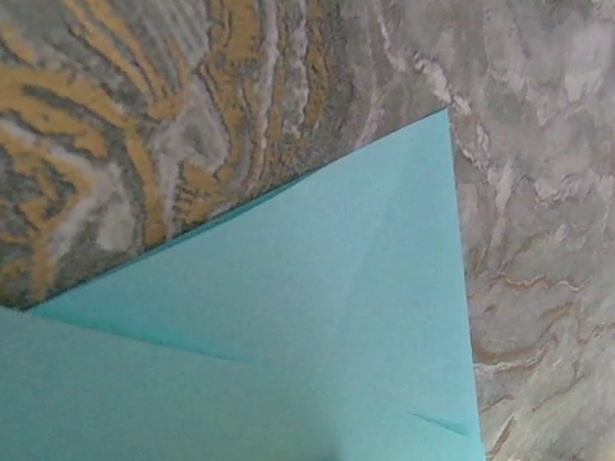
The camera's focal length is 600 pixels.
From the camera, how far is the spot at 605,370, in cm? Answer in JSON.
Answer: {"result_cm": 20.5}
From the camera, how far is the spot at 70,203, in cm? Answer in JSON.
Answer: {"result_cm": 5.1}
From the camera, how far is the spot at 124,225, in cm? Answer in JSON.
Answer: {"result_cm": 5.5}
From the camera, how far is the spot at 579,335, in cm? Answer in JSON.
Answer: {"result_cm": 17.0}
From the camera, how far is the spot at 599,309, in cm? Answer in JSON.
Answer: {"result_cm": 17.9}
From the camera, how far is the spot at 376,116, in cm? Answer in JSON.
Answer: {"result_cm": 7.7}
